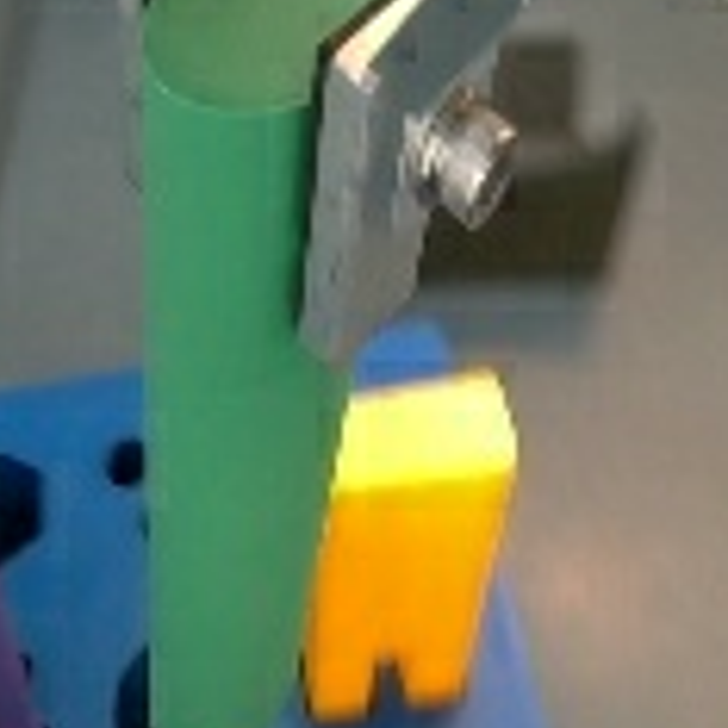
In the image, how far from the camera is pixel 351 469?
25.8cm

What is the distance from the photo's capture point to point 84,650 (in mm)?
335

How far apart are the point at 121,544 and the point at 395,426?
141 millimetres

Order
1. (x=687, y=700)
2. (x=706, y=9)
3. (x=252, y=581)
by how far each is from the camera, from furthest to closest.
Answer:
(x=706, y=9)
(x=687, y=700)
(x=252, y=581)

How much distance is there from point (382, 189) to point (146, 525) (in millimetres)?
257

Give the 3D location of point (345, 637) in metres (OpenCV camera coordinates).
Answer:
(-0.006, 0.064, 0.303)

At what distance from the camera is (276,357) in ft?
0.48

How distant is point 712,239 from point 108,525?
333 millimetres

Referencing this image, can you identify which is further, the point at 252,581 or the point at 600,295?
the point at 600,295

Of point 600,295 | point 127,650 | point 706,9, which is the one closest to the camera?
point 127,650

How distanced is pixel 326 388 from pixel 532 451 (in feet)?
1.01

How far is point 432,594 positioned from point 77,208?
1.005 ft

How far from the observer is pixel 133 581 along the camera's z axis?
0.35 metres

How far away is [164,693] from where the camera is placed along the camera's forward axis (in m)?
0.22

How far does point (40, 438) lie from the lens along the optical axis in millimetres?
380

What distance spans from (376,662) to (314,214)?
8.27 inches

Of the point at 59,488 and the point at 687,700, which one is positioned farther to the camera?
the point at 687,700

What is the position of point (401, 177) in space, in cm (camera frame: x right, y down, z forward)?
(0.4, -1.6, 11.8)

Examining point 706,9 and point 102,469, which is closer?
point 102,469

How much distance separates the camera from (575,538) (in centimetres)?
43.5

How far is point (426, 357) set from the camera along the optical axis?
0.41 meters

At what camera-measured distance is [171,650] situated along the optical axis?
0.21 m

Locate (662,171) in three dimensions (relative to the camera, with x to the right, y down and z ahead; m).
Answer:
(0.156, -0.076, 0.555)
